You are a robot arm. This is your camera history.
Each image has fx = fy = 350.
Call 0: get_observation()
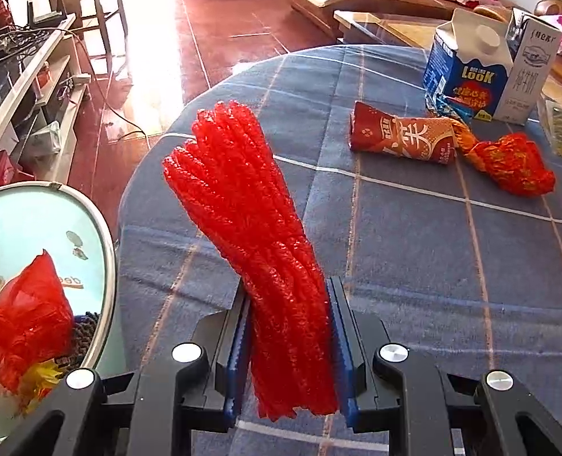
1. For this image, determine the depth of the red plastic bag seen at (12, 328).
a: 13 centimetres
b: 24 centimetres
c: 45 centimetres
b
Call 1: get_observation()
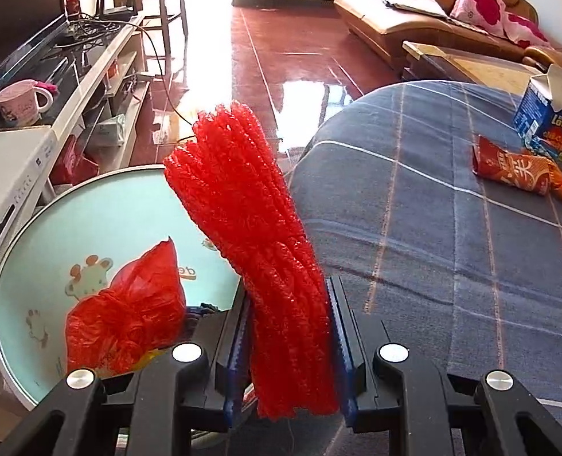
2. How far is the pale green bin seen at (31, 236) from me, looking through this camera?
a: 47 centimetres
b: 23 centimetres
b
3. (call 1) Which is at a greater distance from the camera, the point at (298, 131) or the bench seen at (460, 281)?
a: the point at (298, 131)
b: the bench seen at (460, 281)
a
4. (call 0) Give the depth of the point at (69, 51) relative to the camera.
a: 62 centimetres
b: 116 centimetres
b
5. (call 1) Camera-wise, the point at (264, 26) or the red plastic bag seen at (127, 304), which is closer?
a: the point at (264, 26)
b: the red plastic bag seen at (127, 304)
b
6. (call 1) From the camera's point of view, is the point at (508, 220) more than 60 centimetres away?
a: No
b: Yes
a
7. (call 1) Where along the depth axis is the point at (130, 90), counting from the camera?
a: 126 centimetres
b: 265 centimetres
a
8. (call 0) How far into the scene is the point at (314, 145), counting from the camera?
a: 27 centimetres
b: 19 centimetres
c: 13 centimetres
a
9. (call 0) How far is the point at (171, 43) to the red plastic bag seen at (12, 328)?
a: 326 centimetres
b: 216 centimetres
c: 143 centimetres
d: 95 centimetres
b
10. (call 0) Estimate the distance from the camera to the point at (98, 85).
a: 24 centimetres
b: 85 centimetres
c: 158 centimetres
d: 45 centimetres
c
